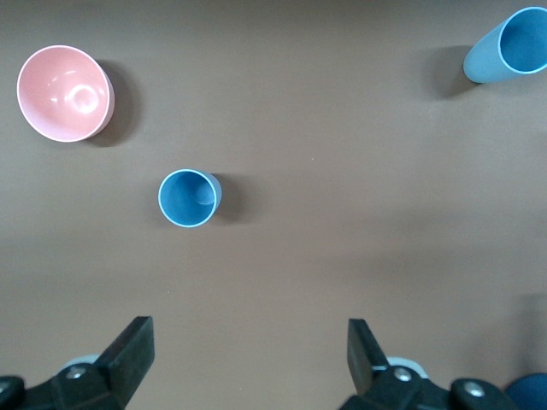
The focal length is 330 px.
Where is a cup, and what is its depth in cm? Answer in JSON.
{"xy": [191, 192], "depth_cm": 53.6}
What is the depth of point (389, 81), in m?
0.516
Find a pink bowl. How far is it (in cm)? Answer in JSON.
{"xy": [65, 93], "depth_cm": 51.3}
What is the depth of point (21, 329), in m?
0.592
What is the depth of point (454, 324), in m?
0.577
